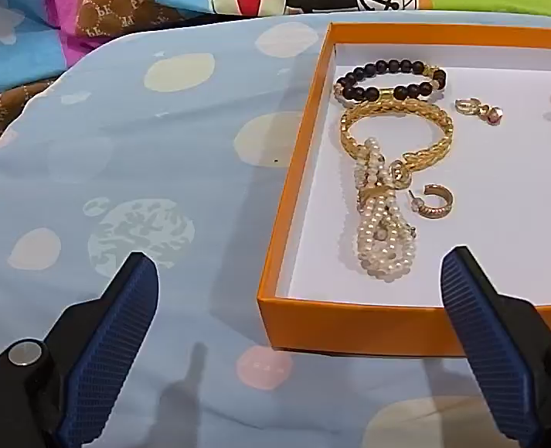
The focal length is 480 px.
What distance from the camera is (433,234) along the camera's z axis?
19.2 centimetres

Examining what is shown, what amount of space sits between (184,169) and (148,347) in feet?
0.334

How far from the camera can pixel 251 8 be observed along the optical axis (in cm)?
40.9

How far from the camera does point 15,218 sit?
23.0cm

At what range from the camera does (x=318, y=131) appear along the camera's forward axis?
23.3 centimetres

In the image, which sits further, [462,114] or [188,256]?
[462,114]

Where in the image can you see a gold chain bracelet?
[397,128]

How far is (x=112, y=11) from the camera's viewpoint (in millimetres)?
438

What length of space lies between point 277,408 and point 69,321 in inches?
3.39

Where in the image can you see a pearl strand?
(386, 237)

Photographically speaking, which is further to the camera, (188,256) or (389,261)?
(188,256)

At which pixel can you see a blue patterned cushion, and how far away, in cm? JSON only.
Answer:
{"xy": [111, 167], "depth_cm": 25.1}

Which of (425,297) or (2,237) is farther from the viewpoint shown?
(2,237)

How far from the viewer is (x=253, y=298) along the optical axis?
7.21 inches

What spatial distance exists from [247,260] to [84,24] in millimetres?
393

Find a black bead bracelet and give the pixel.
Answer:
(389, 82)

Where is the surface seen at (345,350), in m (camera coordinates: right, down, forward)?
(0.023, 0.044, 0.158)

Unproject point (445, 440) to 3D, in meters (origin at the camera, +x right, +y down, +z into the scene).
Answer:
(0.052, 0.071, 0.133)

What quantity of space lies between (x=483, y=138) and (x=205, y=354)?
0.566ft

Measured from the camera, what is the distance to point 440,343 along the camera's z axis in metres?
0.147

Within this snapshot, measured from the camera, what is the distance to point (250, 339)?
17.1 cm

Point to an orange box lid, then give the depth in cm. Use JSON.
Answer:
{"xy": [373, 329], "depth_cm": 14.6}
